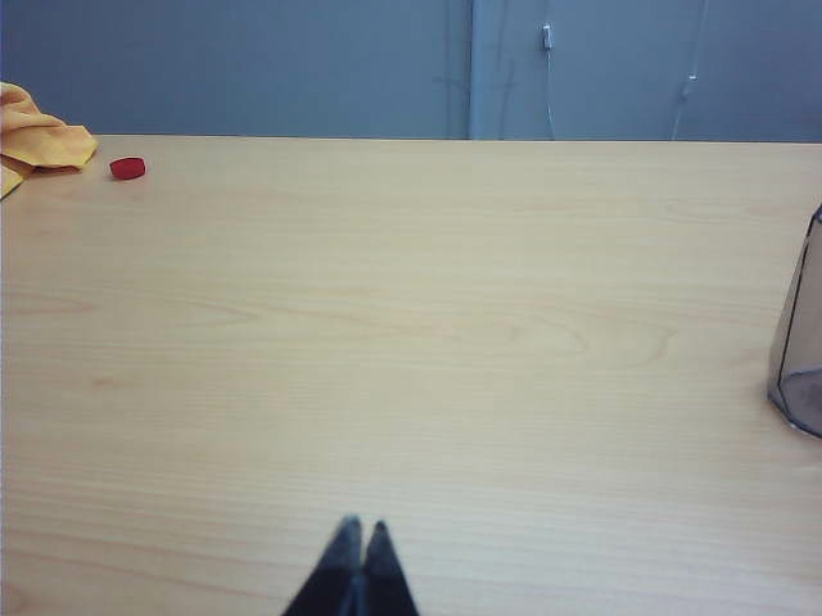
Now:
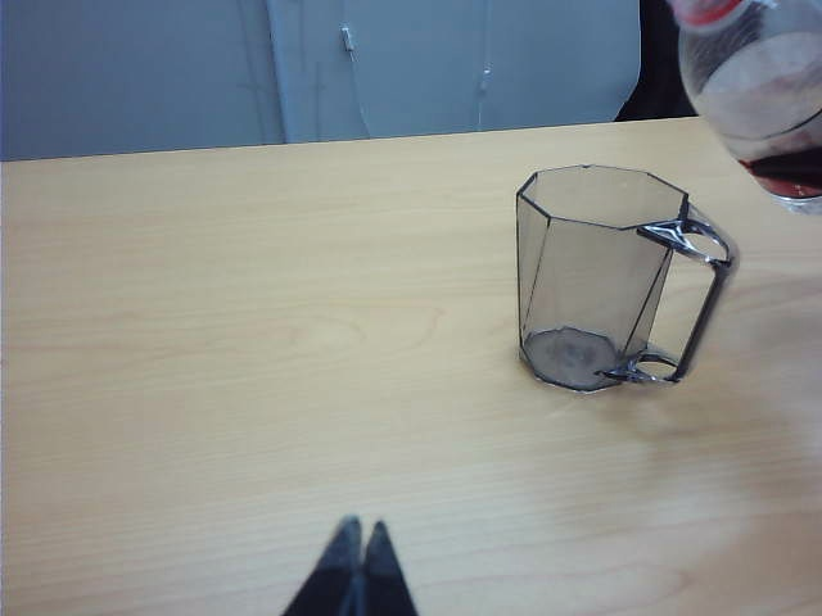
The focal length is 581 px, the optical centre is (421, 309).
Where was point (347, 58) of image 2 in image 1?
[543, 57]
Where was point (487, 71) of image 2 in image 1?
[692, 76]
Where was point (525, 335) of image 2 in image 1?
[783, 374]
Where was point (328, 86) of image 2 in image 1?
[519, 85]
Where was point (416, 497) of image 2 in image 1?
[655, 528]
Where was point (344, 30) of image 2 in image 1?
[546, 28]
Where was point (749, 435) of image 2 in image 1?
out of view
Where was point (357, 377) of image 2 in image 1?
[582, 388]
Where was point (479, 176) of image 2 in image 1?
[707, 190]
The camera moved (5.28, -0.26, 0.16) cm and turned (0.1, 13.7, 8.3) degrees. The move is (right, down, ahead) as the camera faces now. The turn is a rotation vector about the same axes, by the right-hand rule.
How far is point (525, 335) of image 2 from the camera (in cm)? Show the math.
In image 1: (783, 374)
Lens distortion: small
With the camera's turn undone = (783, 374) rotated by (-0.1, -13.7, -8.3) degrees = (618, 330)
Shift in x = 618 - 525 = 93 px
Pixels from centre = 618 - 421 = 197 px
Depth = (focal length × move right - pixels from centre × move ahead) / shift = (581 × 5.28 - 197 × 0.16) / 93 = (3067.68 - 31.52) / 93 = 3036.16 / 93 = 32.6 cm
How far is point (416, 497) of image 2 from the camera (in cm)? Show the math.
In image 1: (655, 528)
Lens distortion: small
With the camera's turn undone = (655, 528) rotated by (-0.1, -13.7, -8.3) degrees = (532, 490)
Shift in x = 532 - 416 = 116 px
Pixels from centre = 532 - 421 = 111 px
Depth = (focal length × move right - pixels from centre × move ahead) / shift = (581 × 5.28 - 111 × 0.16) / 116 = (3067.68 - 17.76) / 116 = 3049.92 / 116 = 26.3 cm
